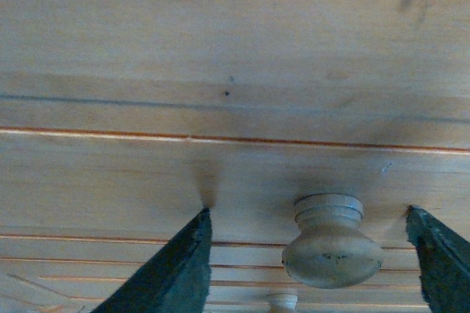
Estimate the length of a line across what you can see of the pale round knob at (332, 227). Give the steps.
True size ~ 2.5 cm
Opposite edges: (332, 193), (332, 288)
Apparent size = 288 - 193 = 95 px
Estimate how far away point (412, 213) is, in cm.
9.6
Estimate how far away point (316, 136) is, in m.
0.069
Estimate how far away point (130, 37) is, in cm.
5.3
